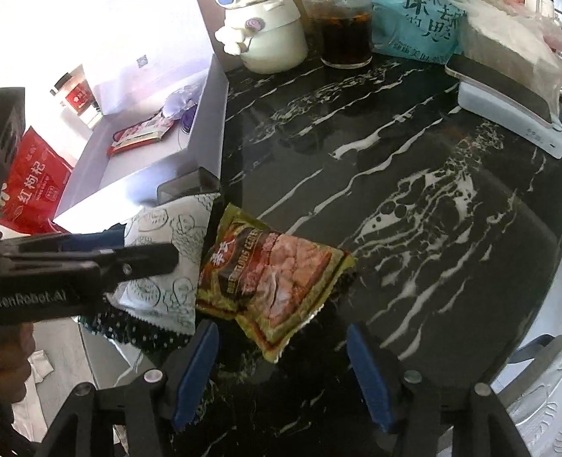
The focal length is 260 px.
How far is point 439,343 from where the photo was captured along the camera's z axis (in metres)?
0.115

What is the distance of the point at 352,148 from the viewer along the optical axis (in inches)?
7.75

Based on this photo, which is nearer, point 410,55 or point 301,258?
point 301,258

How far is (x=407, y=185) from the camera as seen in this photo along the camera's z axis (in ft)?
0.556

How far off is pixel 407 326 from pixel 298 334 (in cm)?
6.5

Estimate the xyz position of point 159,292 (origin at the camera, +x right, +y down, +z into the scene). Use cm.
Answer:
(-7.1, 3.6, 13.5)

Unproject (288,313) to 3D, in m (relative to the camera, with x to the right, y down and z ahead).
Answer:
(0.004, 0.046, 0.136)

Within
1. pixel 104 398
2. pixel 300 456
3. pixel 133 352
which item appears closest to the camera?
pixel 104 398

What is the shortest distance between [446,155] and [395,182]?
0.188ft

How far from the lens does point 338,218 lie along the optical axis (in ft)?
0.562

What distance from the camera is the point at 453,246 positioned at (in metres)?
0.138

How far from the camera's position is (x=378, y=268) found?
0.149 meters

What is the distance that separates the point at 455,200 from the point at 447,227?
2.5 centimetres

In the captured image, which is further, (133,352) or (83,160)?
(83,160)

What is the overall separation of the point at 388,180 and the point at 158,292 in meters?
0.172

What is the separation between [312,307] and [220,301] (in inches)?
2.24

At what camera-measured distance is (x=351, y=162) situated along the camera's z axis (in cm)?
19.1

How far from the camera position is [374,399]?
0.219 ft

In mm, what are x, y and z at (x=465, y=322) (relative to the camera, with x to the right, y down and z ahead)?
(109, 53, 115)

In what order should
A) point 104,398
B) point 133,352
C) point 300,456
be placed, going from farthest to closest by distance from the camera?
point 133,352, point 300,456, point 104,398

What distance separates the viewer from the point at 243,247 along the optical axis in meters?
0.160

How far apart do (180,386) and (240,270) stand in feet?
0.303

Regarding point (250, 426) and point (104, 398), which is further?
point (250, 426)
